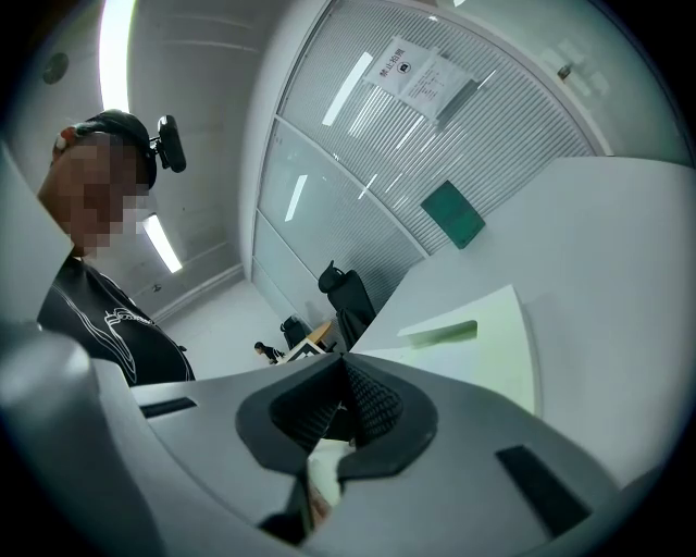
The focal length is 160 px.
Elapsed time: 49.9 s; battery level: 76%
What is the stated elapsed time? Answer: The stated elapsed time is 49.9 s.
what depth is pixel x=346, y=231 at Answer: 128 centimetres.
Given 590 centimetres, is pixel x=199, y=257 nearer the camera than that? Yes or no? Answer: Yes.
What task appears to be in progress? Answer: Gripping a pale, thin item.
what is distance of the point at x=479, y=337 to the camera Answer: 17 centimetres.
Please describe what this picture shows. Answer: A fisheye view from a gripper shows its grey body and dark jaws in an office-like room, with a person in a black top wearing a head-mounted device on the left and a glass partition with blinds behind.
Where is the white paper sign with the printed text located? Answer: The white paper sign is on the glass partition.
Report the depth value at pixel x=252, y=329. Answer: 338 centimetres.
